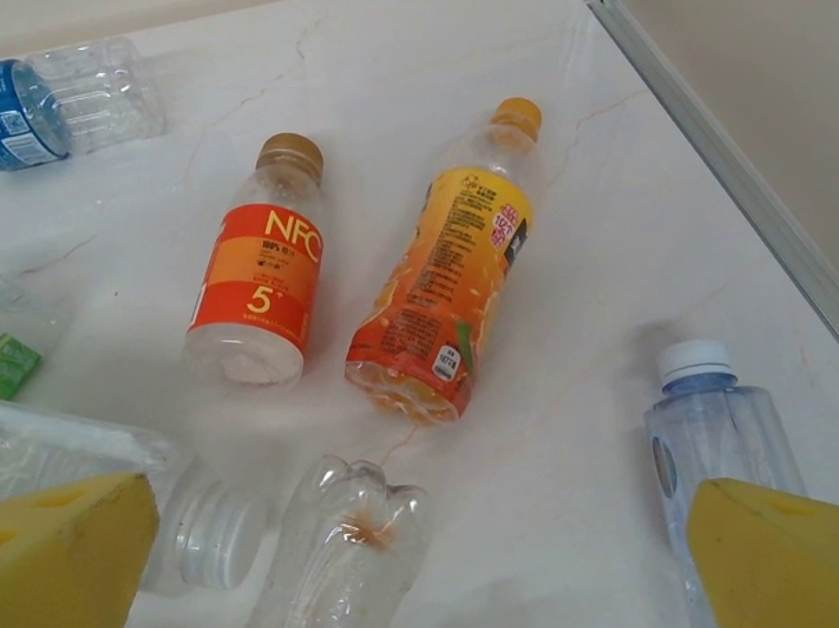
Tallying items from right to left across the image, does the yellow-and-orange bottle at [450, 275] get tallied before the blue-labelled bottle at [28, 109]?
Yes
If this photo is mirrored horizontally, which side of the yellow-and-orange bottle at [450, 275] will the orange-labelled bottle at [256, 275] be on, right or left?
Right
Someone faces the lens and wants the orange-labelled bottle at [256, 275]. Starting from the white-capped bottle at [713, 435], which way should they reach, their left or right?
Right
If the white-capped bottle at [713, 435] slid sideways at a constant speed, which way, right or left, would get it out of the photo sooner?
Right
